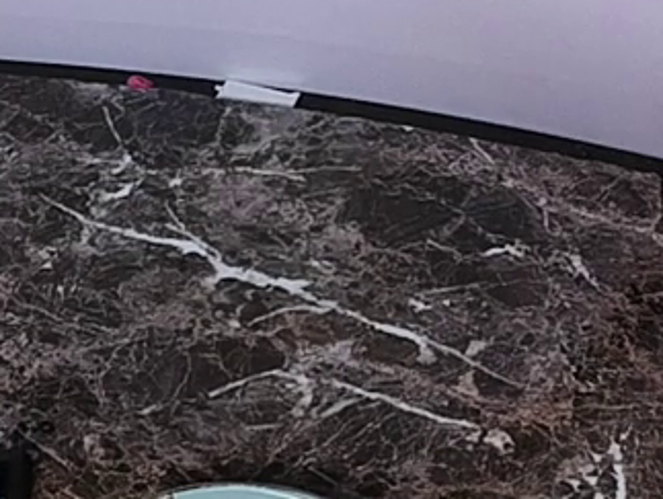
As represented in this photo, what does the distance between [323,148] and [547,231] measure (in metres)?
0.160

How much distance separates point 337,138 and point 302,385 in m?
0.184

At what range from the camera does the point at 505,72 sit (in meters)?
0.481

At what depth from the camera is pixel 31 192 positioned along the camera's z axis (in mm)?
456

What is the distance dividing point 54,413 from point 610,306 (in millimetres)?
334

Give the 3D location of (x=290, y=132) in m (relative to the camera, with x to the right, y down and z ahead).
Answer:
(-0.028, -0.082, 0.487)

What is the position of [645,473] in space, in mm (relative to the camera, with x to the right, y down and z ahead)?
(175, 122, 349)

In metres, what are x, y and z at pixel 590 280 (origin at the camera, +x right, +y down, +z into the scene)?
(0.162, 0.019, 0.421)

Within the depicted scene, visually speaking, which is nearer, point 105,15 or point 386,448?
point 386,448

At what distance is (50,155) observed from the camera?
47.4cm

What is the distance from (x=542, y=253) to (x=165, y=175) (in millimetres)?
252

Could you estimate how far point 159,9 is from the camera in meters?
0.493

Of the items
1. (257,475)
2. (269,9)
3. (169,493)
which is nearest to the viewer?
(169,493)

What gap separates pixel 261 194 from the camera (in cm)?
45.5

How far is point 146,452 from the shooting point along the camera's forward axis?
1.163 ft

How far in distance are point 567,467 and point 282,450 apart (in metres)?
0.154

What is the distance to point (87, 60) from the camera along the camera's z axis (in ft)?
1.786

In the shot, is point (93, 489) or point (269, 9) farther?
point (269, 9)

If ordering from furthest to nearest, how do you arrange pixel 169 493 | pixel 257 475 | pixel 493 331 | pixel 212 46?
pixel 212 46
pixel 493 331
pixel 257 475
pixel 169 493

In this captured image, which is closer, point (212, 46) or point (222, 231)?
point (222, 231)

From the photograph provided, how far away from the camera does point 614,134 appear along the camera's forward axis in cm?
50.2

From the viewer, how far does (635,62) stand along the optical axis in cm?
44.8

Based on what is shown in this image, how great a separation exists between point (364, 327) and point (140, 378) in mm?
130
